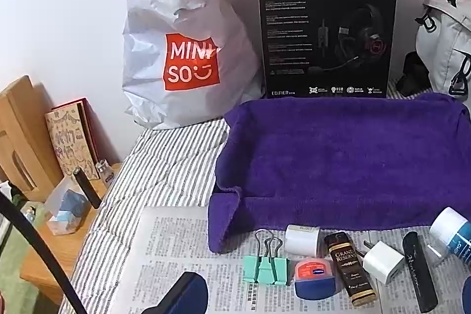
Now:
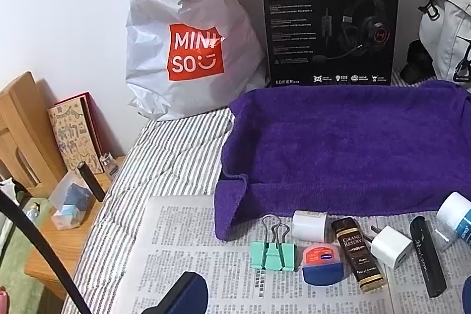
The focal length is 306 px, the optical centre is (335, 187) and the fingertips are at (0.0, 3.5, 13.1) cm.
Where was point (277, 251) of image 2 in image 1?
[270, 265]
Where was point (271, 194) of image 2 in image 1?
[264, 207]
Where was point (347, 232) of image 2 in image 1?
[339, 247]
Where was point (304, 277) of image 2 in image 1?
[296, 292]
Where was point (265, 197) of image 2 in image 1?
[258, 211]
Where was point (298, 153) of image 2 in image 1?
[293, 165]
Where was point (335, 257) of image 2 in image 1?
[327, 272]
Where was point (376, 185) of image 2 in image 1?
[370, 199]
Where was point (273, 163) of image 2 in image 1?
[268, 175]
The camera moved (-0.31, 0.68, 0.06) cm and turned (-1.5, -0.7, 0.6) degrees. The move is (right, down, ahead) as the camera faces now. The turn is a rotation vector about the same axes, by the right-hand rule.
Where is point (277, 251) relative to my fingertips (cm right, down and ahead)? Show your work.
Match in image 1: (270, 265)
Lens distortion: small
Corrected for the turn = (270, 265) rotated by (1.5, 0.7, -0.6) degrees = (275, 257)
Disparity in y = 257 - 251 = 6 px, too small to triangulate
Depth ~ 27.2 cm
Right of the camera ~ -5.3 cm
Down from the camera ~ 5.8 cm
Offset = (right, down, depth) - fingertips = (-5.3, 5.8, 27.2) - (0.0, 3.5, 13.1) = (-5.3, 2.3, 14.1) cm
Between the fingers? no
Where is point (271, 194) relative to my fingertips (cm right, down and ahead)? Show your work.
Match in image 1: (264, 207)
Lens distortion: small
Corrected for the turn = (264, 207) rotated by (1.5, 0.7, -0.6) degrees = (268, 200)
Disparity in y = 200 - 194 = 6 px, too small to triangulate
Depth ~ 30.2 cm
Right of the camera ~ -6.5 cm
Down from the camera ~ 0.7 cm
Offset = (right, down, depth) - fingertips = (-6.5, 0.7, 30.2) - (0.0, 3.5, 13.1) = (-6.5, -2.8, 17.1) cm
Between the fingers? no
